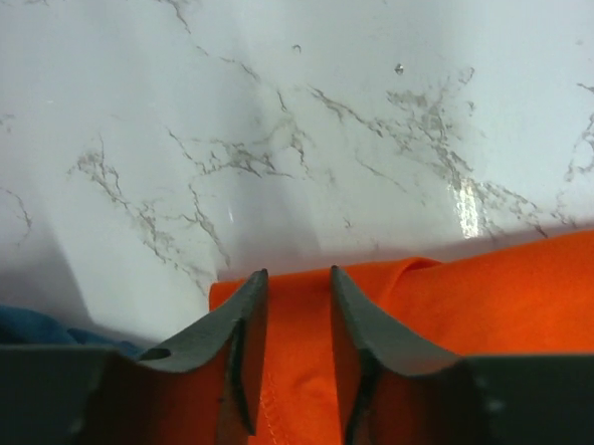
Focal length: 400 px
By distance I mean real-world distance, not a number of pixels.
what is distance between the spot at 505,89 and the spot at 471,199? 0.043 meters
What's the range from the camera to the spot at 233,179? 0.160 meters
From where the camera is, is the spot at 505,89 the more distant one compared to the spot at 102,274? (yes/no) no
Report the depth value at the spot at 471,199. 0.158 meters
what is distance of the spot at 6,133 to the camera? 0.160 meters
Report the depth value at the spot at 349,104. 0.152 meters
